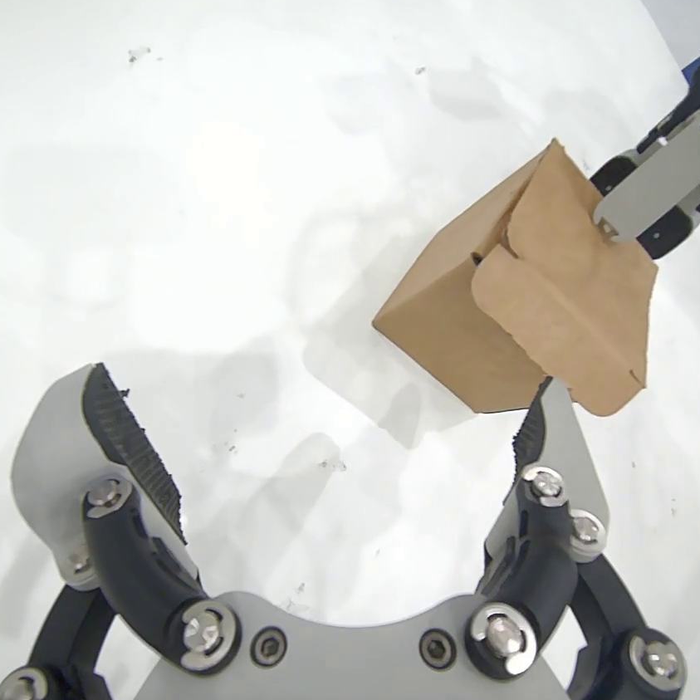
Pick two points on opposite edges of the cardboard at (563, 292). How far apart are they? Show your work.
Actual size ≈ 10.6 cm
Endpoints: (445, 386), (627, 242)
Size in pixels = sqrt((627 - 445)^2 + (386 - 242)^2) = 232 px
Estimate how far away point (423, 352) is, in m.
0.20
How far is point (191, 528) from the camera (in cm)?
15.5
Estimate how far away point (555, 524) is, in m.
0.08
